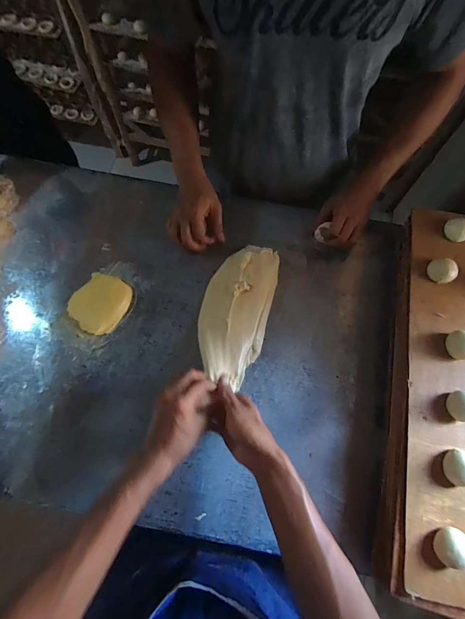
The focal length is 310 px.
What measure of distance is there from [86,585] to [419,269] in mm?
643

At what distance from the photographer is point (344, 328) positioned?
582mm

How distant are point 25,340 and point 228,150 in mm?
535

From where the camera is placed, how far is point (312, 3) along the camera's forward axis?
41.9 cm

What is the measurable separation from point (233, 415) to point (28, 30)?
1.885 meters

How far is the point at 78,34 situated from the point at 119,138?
466 mm

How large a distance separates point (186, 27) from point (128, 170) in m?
1.618

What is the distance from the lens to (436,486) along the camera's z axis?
416 millimetres

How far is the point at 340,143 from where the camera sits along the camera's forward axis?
0.591 metres

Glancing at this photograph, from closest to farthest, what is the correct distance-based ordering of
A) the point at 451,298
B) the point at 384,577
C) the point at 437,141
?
the point at 384,577 → the point at 451,298 → the point at 437,141

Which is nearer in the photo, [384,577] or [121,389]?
[384,577]

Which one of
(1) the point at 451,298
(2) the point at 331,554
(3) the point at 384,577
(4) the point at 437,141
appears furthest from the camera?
(4) the point at 437,141

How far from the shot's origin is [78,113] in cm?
174.5

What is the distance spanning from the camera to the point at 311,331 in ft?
1.873

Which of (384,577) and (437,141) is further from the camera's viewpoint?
(437,141)

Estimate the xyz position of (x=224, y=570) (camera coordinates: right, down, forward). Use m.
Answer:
(-0.010, 0.362, 0.417)

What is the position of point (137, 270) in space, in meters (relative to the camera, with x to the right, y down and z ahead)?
(-0.184, -0.076, 0.610)

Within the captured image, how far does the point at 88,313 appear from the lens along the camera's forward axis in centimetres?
56.0

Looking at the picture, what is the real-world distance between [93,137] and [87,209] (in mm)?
1506

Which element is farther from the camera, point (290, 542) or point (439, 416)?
point (439, 416)

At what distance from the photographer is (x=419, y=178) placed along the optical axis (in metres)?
1.572

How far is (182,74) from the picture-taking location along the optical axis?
1.773 ft

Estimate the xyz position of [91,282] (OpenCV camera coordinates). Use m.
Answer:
(-0.262, -0.050, 0.580)
